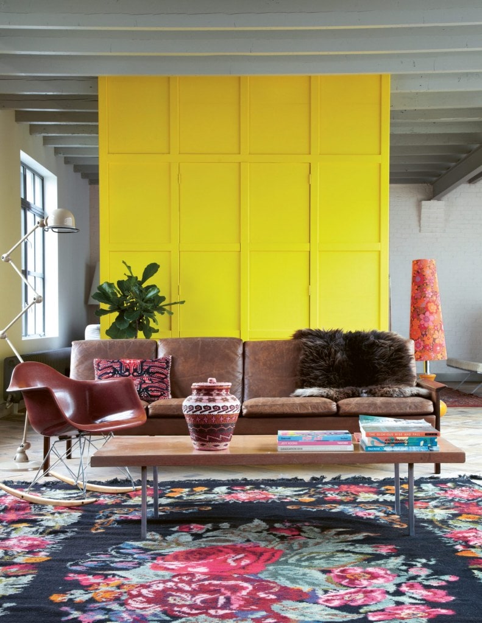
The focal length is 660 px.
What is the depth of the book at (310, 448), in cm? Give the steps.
Edges: (277, 449), (353, 447)
Actual size: about 31.9 cm
Apparent size = sqrt((353 - 277)^2 + (449 - 447)^2) = 76 px
Distance from the camera = focal length * actual size / apparent size = 660 * 31.9 / 76 = 277.0 cm
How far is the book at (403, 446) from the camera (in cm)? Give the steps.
Edges: (359, 445), (438, 449)
Actual size: about 32.6 cm
Apparent size = sqrt((438 - 359)^2 + (449 - 445)^2) = 79 px
Distance from the camera = focal length * actual size / apparent size = 660 * 32.6 / 79 = 272.4 cm
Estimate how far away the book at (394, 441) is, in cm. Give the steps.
Edges: (359, 439), (437, 442)
Actual size: about 32.4 cm
Apparent size = sqrt((437 - 359)^2 + (442 - 439)^2) = 78 px
Distance from the camera = focal length * actual size / apparent size = 660 * 32.4 / 78 = 274.2 cm
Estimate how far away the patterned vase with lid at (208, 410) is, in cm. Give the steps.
Edges: (211, 377), (211, 451)
Actual size: about 31.4 cm
Apparent size = 451 - 377 = 74 px
Distance from the camera = focal length * actual size / apparent size = 660 * 31.4 / 74 = 280.1 cm
